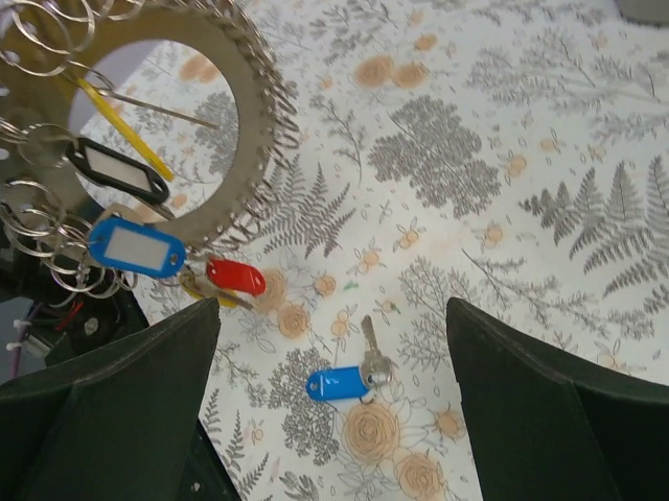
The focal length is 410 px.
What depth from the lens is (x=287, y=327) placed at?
1.110ft

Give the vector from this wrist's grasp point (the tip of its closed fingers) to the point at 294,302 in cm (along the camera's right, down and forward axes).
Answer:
(-3.3, 2.0, 19.6)

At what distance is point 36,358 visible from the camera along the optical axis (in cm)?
46.6

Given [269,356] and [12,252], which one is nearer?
[269,356]

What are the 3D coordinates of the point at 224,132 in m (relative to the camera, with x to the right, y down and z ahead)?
(-0.126, -0.141, 0.468)

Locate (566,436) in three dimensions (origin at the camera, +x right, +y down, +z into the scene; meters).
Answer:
(0.040, 0.032, 0.071)

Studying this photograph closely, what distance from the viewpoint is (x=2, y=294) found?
1.280ft

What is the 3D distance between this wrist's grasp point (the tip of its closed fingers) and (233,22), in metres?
0.128

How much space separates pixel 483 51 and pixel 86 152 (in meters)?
0.330

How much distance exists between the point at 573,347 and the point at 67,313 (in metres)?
0.493

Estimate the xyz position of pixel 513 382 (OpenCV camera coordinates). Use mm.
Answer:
(41, 29, 92)

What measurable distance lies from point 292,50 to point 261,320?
0.316 metres

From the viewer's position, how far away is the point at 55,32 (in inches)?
5.52

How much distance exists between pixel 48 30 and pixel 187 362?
0.405 ft

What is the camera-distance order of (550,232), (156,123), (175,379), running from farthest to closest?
(156,123), (550,232), (175,379)

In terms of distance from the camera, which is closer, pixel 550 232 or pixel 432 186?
pixel 550 232

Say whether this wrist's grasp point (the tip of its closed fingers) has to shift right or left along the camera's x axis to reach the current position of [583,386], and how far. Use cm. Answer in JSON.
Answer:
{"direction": "right", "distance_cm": 4.5}

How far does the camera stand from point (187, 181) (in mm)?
464

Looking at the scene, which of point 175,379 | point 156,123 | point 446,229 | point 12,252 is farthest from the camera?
point 156,123

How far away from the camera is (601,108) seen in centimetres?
29.4

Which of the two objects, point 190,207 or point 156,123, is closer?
point 190,207

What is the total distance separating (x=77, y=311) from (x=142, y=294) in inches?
3.67

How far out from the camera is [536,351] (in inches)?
3.68

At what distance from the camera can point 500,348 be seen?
9.9 centimetres

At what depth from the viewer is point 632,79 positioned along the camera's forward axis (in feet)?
0.958

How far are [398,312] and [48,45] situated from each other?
0.247 meters

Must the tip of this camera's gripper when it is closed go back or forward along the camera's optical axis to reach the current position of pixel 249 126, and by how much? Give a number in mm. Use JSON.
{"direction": "forward", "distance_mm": 48}
